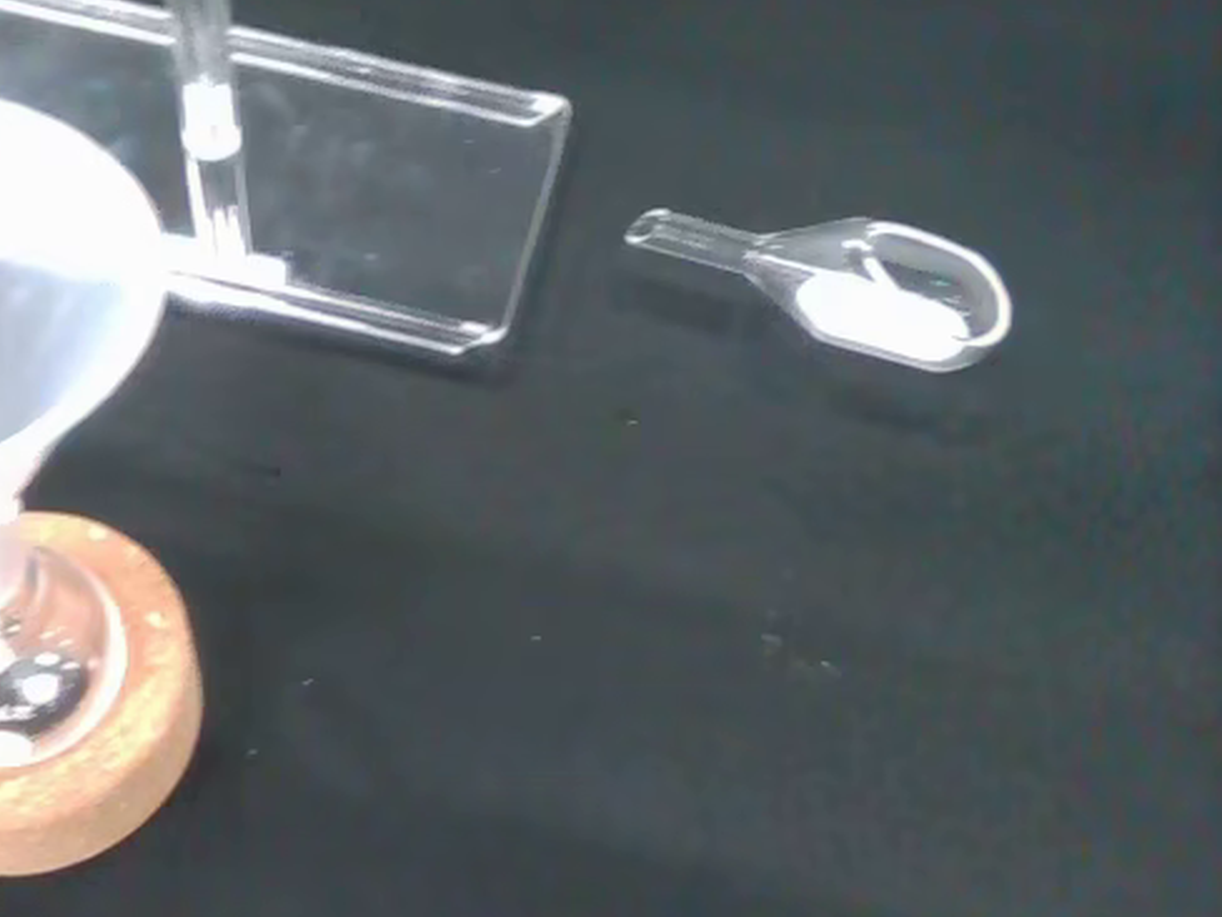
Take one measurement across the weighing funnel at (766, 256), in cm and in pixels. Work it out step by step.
True span ~ 11.0 cm
Edge pixels: (636, 219), (1009, 326)
Apparent span = sqrt((1009 - 636)**2 + (326 - 219)**2) = 388 px
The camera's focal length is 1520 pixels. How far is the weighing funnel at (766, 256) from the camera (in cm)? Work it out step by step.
Distance from the camera = focal length * true span / apparent span = 1520 * 11.0 / 388 = 43.1 cm
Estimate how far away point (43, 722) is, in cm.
32.9
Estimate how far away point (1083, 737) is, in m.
0.379
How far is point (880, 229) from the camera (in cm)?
43.6
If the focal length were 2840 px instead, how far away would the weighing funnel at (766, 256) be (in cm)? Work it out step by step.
Distance from the camera = focal length * true span / apparent span = 2840 * 11.0 / 388 = 80.5 cm
